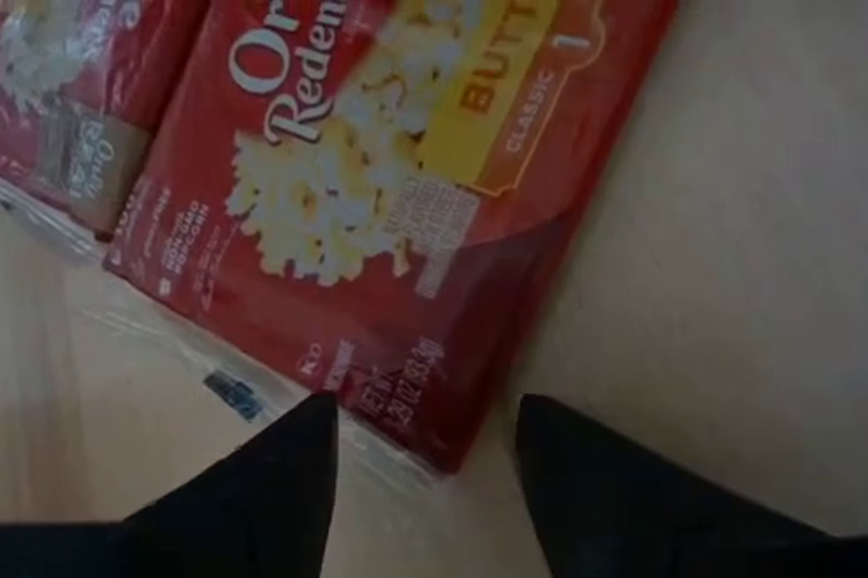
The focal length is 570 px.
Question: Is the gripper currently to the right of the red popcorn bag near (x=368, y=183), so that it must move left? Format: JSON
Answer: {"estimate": true}

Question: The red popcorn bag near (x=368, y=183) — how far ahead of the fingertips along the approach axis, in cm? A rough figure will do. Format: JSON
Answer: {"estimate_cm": 2}

